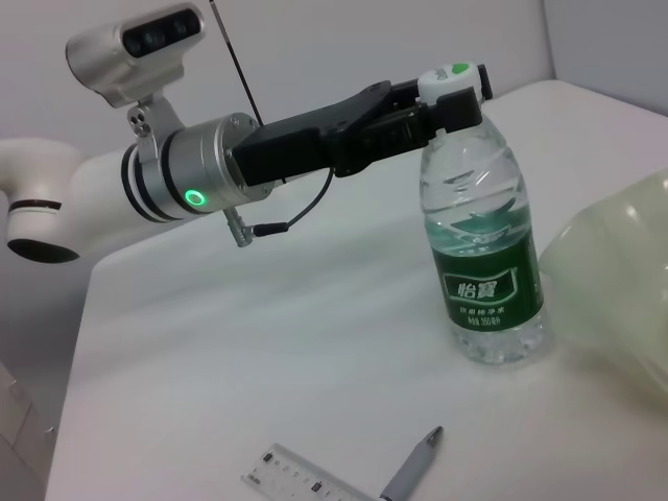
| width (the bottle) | 0.054 m |
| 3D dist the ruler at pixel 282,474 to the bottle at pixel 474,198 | 0.196 m |
